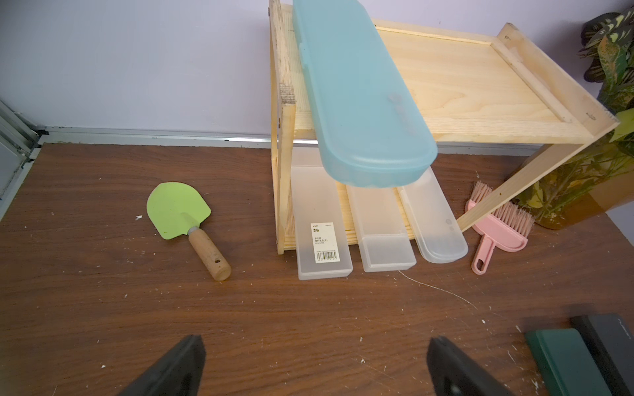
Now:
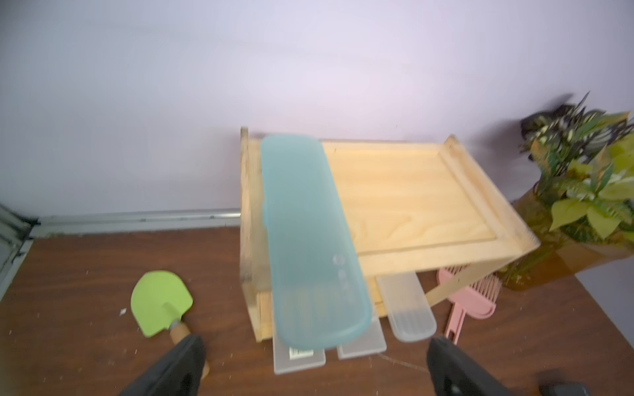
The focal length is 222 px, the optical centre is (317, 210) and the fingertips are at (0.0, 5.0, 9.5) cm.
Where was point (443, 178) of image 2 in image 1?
[497, 66]
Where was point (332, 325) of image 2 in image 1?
[389, 152]
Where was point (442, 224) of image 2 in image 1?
[500, 103]
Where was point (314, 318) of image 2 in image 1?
[369, 141]
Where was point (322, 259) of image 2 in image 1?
[375, 93]
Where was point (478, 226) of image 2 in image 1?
[541, 111]
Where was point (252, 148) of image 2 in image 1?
[284, 11]
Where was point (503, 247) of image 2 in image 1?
[571, 129]
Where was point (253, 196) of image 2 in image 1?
[289, 47]
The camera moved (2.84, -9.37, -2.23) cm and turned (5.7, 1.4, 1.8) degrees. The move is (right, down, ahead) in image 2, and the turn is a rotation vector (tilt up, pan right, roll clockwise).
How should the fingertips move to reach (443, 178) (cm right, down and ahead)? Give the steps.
Match in image 1: (497, 66)
Lens distortion: small
Corrected for the turn = (497, 66) rotated by (-5.7, -1.4, -1.8) degrees = (475, 93)
Parallax in y = 93 - 178 = -85 px
Pixels from centre = 93 - 210 = -117 px
Depth = (focal length * move down - pixels from centre * move ahead) / parallax = (222 * (-9.37) - (-117) * (-2.23)) / (-85) = (-2080.14 - 260.91) / (-85) = -2341.05 / (-85) = 27.5 cm
Right of the camera: about 15.6 cm
Down from the camera: about -3.7 cm
Offset = (right, down, depth) - fingertips = (15.6, -3.7, 27.5) - (0.0, 5.0, 9.5) = (15.6, -8.7, 18.0) cm
Between the fingers? no
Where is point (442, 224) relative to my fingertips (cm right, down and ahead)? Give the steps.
Match in image 1: (500, 103)
Lens distortion: small
Corrected for the turn = (500, 103) rotated by (-5.7, -1.4, -1.8) degrees = (481, 126)
Parallax in y = 126 - 224 = -98 px
Pixels from centre = 126 - 210 = -84 px
Depth = (focal length * move down - pixels from centre * move ahead) / parallax = (222 * (-9.37) - (-84) * (-2.23)) / (-98) = (-2080.14 - 187.32) / (-98) = -2267.46 / (-98) = 23.1 cm
Right of the camera: about 13.0 cm
Down from the camera: about 1.3 cm
Offset = (right, down, depth) - fingertips = (13.0, 1.3, 23.1) - (0.0, 5.0, 9.5) = (13.0, -3.7, 13.6) cm
Between the fingers? no
